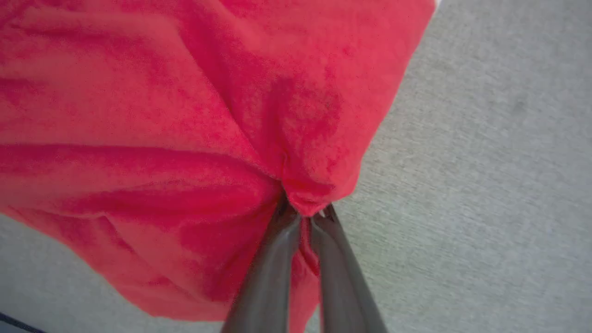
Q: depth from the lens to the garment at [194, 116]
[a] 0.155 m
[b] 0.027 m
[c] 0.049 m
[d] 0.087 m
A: d
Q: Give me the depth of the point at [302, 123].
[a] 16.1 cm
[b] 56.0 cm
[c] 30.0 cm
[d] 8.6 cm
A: d
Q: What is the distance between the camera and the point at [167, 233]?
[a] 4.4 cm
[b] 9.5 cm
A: b
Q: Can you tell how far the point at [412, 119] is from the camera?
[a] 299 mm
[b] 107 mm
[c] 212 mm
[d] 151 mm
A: b
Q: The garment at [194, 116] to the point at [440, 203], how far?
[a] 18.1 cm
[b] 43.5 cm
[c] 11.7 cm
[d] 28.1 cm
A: c
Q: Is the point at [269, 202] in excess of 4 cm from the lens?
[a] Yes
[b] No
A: a
